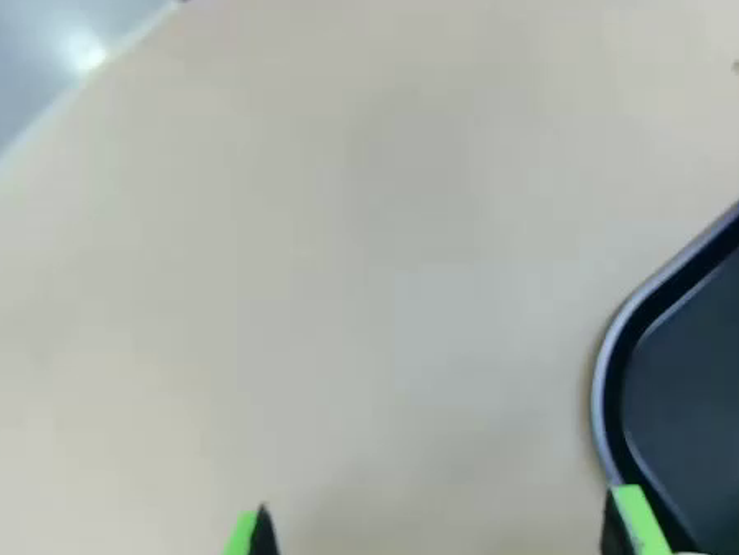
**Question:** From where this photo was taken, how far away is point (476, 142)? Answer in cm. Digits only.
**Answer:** 25.8

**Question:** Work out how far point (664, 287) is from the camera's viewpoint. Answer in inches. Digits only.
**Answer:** 8.6

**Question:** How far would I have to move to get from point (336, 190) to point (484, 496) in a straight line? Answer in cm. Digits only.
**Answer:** 14.6

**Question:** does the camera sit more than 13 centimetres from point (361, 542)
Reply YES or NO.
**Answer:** YES

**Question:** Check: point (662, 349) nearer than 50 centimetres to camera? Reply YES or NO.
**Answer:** YES

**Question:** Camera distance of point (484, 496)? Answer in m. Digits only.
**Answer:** 0.222

